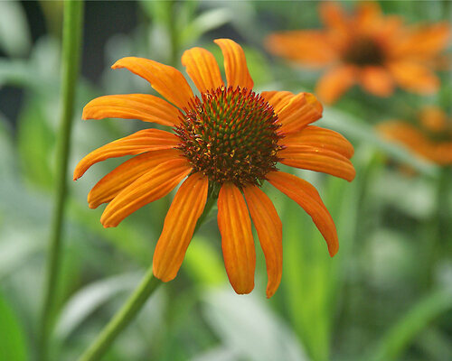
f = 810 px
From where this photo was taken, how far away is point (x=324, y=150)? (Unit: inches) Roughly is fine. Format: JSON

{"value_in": 9}

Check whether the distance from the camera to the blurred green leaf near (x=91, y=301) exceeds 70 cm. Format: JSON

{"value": false}

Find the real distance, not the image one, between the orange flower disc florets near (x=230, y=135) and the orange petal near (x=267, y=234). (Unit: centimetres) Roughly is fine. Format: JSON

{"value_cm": 4}

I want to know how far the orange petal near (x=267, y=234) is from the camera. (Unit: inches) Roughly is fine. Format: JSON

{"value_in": 8}

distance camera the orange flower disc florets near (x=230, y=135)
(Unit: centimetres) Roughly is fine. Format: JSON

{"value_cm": 23}

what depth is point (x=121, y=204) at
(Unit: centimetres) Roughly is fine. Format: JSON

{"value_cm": 20}

